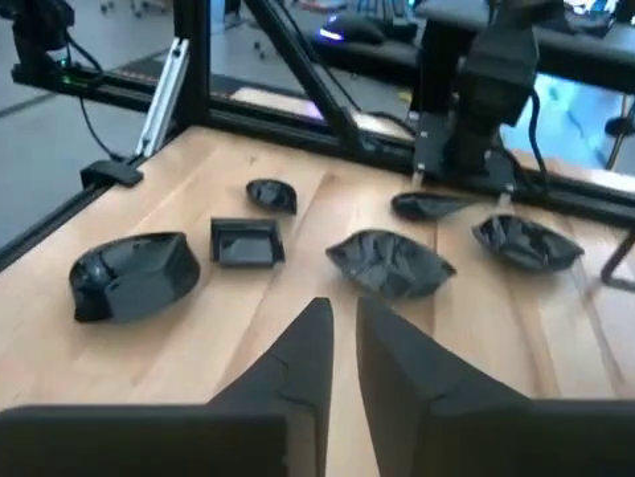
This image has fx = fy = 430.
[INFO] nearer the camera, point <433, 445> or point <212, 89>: point <433, 445>
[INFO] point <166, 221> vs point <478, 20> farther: point <478, 20>
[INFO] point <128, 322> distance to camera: 30 cm
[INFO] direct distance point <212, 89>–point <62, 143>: 192 cm
